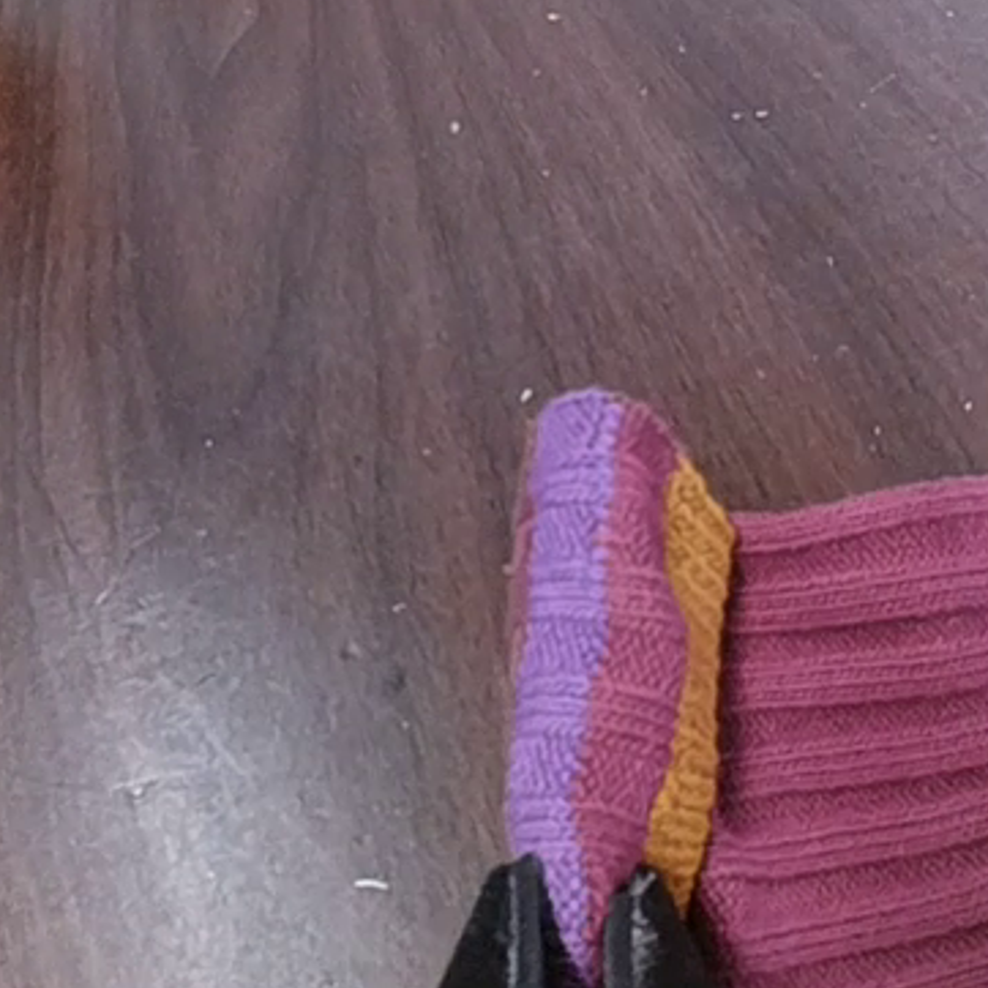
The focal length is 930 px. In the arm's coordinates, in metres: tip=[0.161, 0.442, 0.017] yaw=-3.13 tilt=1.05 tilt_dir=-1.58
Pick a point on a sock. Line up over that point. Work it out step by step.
Sock: at (981, 757)
Spot straight below the gripper: (577, 904)
Error right in the image ≈ 0.053 m
Error up in the image ≈ 0.015 m
Image right, in the arm's axes = (cos(yaw), sin(yaw)) = (cos(-3.13), sin(-3.13)) = (-1.000, -0.012)
Image up, in the arm's axes = (-sin(yaw), cos(yaw)) = (0.012, -1.000)
Move = error right × image right + error up × image up = 0.053 × (-1.000, -0.012) + 0.015 × (0.012, -1.000) = (-0.053, -0.016) m
Target = tip + move = (0.161, 0.442) + (-0.053, -0.016) = (0.108, 0.426) m
Length of the move = √((-0.053)² + (-0.016)²) = 0.055 m
Already lined up (within 0.02 m)? 0.055 ≥ 0.02, so no
